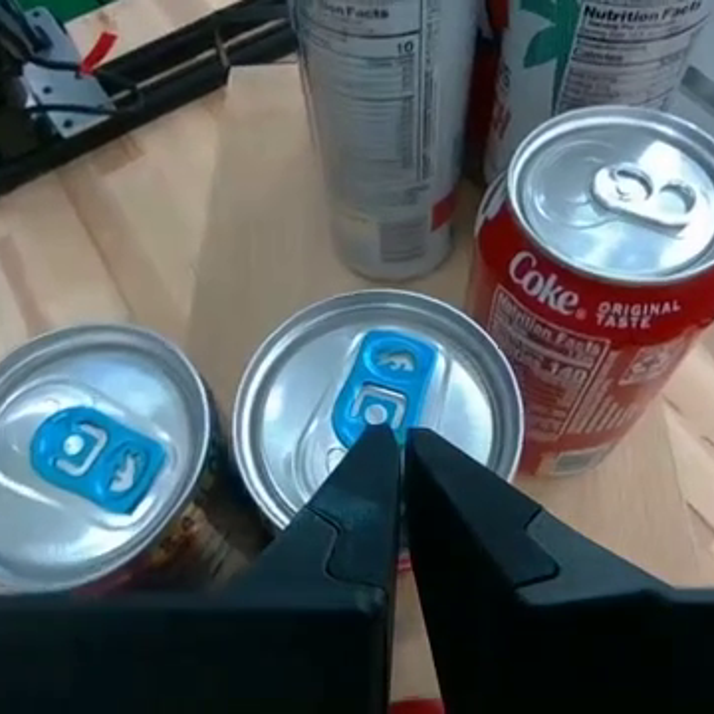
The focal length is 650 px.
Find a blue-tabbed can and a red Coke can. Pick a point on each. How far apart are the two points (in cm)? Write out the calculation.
Blue-tabbed can: at (375, 405), depth ≈ 12.4 cm
Red Coke can: at (615, 298), depth ≈ 14.1 cm
Difference across the image ≈ 5.8 cm
Depth difference = 14.1 - 12.4 = 1.7 cm
Distance = √(difference across the image² + depth difference²) = √(5.8² + 1.7²) = 6.0 cm
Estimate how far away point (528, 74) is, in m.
0.192
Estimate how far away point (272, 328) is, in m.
0.284
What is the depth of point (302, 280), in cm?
29.4
